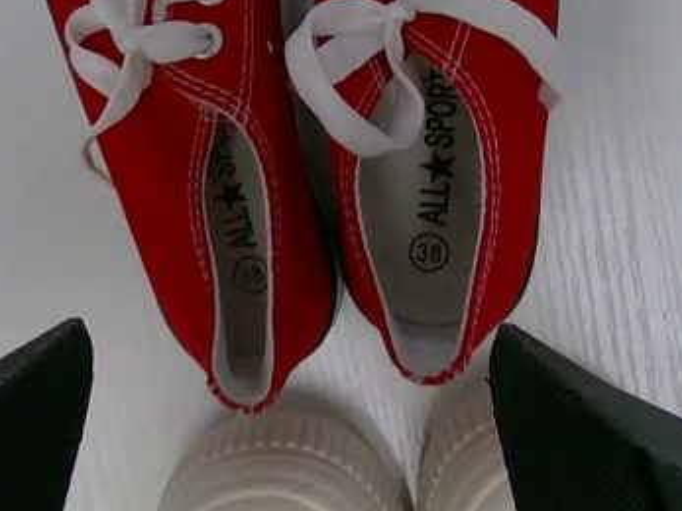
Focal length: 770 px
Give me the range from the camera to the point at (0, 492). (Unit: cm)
10.1

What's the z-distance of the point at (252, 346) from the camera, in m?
0.222

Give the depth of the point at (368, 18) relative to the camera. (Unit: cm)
19.3

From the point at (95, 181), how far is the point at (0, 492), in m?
0.192

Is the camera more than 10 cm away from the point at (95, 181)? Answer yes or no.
yes

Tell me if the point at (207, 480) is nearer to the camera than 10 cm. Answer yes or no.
no

